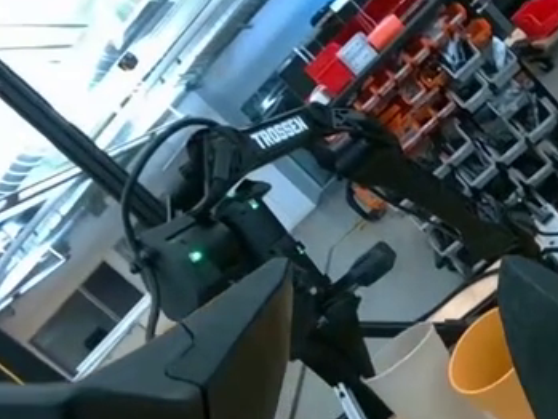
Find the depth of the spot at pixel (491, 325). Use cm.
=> 39.6 cm
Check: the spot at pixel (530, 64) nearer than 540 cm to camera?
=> yep
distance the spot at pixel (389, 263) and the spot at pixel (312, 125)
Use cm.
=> 21.6 cm
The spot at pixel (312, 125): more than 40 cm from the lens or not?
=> yep
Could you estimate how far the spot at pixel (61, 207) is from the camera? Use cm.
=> 500.8 cm
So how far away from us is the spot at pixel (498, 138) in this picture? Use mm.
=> 2210 mm
